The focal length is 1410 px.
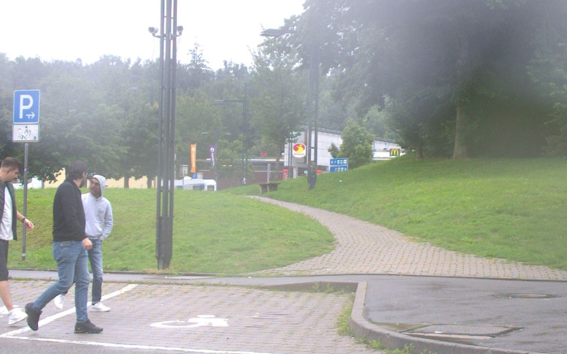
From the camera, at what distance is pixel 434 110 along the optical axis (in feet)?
164

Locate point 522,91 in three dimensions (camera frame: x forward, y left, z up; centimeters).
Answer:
(4925, -834, 296)

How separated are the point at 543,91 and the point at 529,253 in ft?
86.5

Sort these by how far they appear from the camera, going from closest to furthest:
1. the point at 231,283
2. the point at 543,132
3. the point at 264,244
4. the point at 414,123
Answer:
the point at 231,283, the point at 264,244, the point at 543,132, the point at 414,123

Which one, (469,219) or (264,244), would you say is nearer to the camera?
(264,244)

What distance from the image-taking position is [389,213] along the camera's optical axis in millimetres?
34352

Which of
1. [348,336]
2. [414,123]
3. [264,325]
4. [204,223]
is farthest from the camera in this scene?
[414,123]

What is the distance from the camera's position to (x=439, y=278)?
19.9 metres

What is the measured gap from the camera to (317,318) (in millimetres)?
16080

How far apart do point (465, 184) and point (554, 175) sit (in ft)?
10.00

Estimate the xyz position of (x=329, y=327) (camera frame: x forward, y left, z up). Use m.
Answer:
(15.15, -0.49, -1.62)

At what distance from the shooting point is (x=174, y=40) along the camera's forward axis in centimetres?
2325

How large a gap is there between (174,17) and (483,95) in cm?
2425

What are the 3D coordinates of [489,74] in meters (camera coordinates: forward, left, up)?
(45.37, -6.64, 3.30)

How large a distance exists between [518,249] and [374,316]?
31.2 feet

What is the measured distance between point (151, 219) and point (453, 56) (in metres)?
23.4

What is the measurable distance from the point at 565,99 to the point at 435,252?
2474 centimetres

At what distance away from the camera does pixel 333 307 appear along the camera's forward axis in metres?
17.3

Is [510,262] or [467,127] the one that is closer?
[510,262]

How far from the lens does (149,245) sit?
2624cm

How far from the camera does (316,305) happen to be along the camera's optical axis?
1758 centimetres

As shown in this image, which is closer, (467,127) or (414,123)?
(467,127)

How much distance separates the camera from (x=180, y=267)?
2314 centimetres
